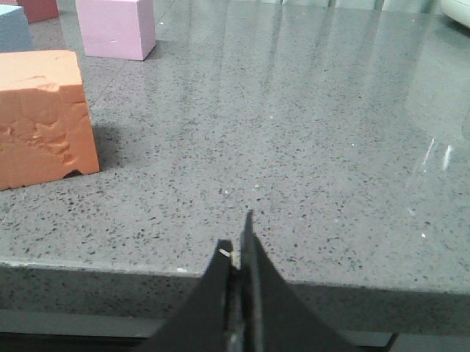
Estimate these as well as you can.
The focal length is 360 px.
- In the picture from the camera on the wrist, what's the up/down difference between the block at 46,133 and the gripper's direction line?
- 1.8cm up.
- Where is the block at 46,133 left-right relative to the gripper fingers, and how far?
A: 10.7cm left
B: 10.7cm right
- A
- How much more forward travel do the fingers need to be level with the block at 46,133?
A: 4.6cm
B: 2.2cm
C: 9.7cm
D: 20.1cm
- C
